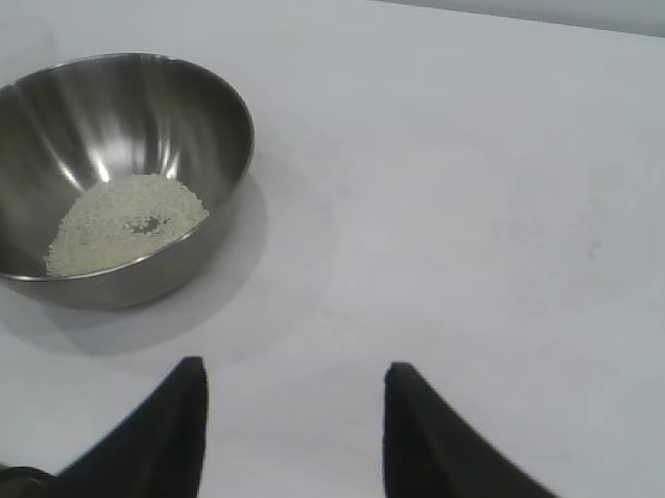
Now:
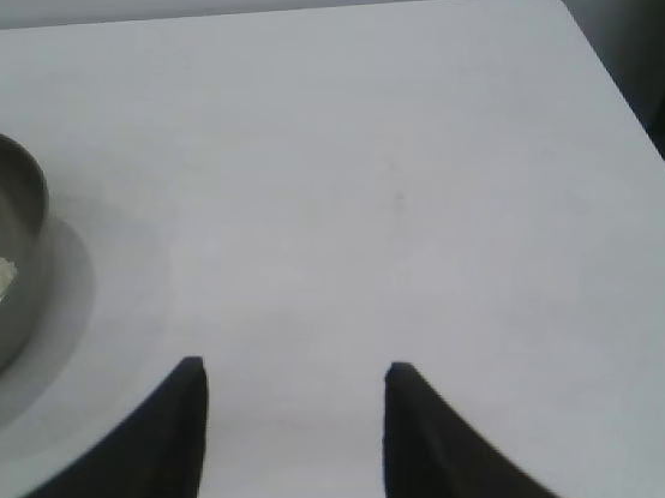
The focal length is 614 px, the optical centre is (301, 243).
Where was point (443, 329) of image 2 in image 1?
[600, 404]
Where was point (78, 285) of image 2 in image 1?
[250, 238]
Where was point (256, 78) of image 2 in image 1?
[472, 85]
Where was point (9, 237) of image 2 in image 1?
[205, 177]
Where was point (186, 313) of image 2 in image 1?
[339, 297]
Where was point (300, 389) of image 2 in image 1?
hidden
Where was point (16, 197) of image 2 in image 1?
[222, 144]
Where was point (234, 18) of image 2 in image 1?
[467, 19]
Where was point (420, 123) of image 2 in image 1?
[639, 177]
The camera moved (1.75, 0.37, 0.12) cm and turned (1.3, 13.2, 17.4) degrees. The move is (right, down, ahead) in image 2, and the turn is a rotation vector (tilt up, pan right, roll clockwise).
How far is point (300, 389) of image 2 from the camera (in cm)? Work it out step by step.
Match in image 1: hidden, so can't triangulate
Estimated depth ≈ 33.3 cm
